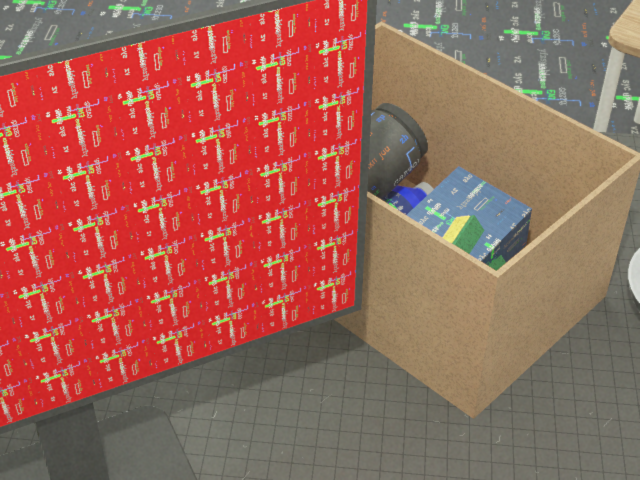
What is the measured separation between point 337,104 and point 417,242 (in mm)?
240

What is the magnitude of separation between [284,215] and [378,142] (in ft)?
1.13

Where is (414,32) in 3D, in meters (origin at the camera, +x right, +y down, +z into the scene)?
(0.265, -0.582, 3.070)

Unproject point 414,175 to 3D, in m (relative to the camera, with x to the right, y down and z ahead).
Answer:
(0.127, -0.087, 1.471)

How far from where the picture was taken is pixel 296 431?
118.3cm

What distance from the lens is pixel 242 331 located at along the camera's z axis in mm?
1050

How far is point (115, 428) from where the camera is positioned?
117.2cm

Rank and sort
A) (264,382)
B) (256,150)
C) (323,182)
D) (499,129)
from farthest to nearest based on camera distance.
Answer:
(499,129), (264,382), (323,182), (256,150)

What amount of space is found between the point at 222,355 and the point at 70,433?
6.42 inches

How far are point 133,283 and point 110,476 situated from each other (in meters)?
0.28

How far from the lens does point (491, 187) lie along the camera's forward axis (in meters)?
1.27

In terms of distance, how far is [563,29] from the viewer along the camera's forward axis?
308.8 cm

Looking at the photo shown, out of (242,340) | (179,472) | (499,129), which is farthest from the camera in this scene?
(499,129)

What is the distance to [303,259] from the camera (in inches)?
40.23

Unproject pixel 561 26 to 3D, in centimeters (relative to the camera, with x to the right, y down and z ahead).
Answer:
(68.4, -60.5, 309.9)

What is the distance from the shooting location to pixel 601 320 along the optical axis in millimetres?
1305

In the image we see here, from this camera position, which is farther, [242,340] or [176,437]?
[176,437]

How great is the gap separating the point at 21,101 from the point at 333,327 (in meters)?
0.60

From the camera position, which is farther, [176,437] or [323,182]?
[176,437]

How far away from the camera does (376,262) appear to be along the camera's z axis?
1179mm

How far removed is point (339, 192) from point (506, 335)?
27.7 cm

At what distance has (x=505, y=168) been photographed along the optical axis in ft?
4.39
